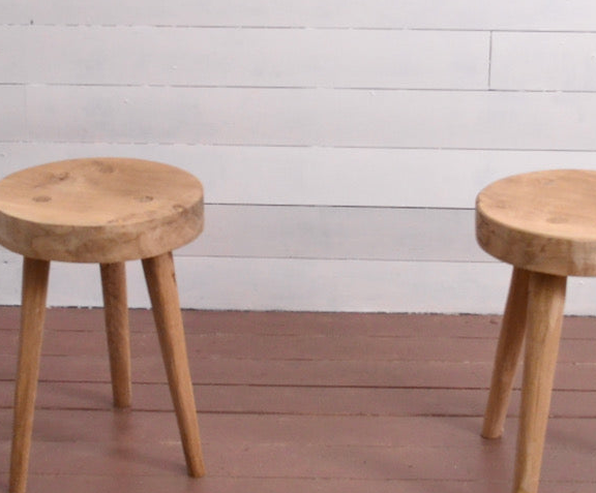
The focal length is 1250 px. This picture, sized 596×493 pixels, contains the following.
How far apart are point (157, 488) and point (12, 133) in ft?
2.94

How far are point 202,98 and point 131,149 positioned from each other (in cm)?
18

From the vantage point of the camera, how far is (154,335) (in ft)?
8.51

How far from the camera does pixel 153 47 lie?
252 centimetres

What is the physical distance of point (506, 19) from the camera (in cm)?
248

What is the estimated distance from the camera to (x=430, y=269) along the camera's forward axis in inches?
105

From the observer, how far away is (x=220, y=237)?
105 inches

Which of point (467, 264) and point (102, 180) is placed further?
point (467, 264)

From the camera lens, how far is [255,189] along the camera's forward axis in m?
2.62

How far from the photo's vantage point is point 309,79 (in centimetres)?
253

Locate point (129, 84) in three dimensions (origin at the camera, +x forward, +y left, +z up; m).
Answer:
(2.55, 0.34, 0.33)

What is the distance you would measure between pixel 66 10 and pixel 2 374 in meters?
0.73

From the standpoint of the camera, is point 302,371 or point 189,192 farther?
point 302,371

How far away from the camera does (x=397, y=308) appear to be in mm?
2704

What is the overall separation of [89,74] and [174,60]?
18 centimetres

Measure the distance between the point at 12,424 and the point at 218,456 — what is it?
0.36 meters

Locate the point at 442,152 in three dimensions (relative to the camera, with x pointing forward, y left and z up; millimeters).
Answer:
(2572, -298, 194)

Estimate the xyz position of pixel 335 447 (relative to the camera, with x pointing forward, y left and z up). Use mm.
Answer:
(2201, -66, -352)

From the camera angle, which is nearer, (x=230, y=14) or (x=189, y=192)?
(x=189, y=192)

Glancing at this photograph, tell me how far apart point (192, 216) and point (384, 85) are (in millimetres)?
710

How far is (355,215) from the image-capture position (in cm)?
263
